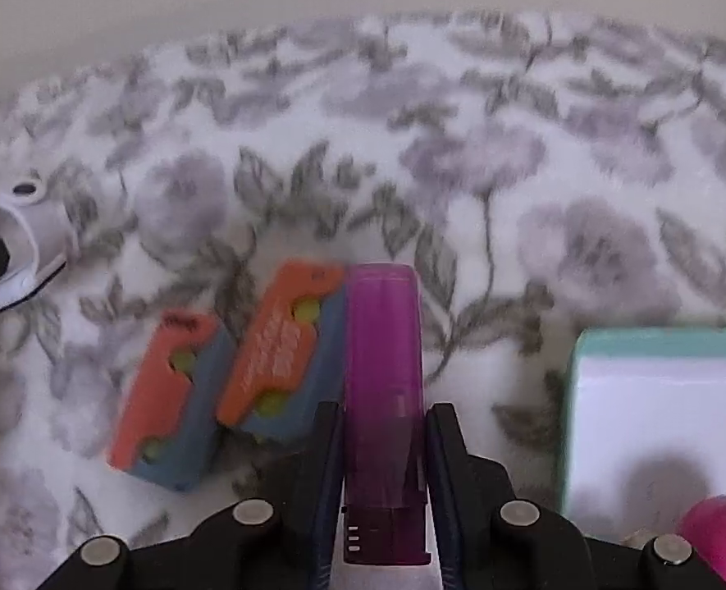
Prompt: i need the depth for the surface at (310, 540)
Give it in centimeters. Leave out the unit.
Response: 7.5

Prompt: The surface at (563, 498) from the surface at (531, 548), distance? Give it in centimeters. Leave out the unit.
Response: 6.2

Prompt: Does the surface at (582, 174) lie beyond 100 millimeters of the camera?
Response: Yes

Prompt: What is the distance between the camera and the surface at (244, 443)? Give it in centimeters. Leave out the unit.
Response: 18.3

